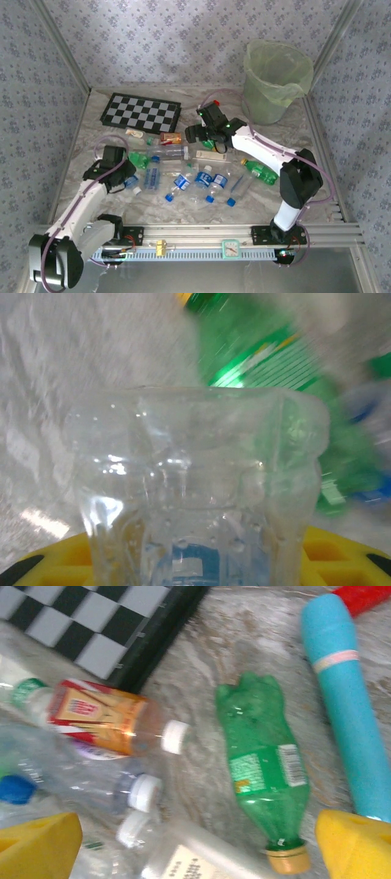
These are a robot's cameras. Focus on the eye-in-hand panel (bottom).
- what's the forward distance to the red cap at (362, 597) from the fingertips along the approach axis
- 7.9 in
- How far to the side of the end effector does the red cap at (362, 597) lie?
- right 6.5 in
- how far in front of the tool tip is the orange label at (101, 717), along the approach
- 5.0 in
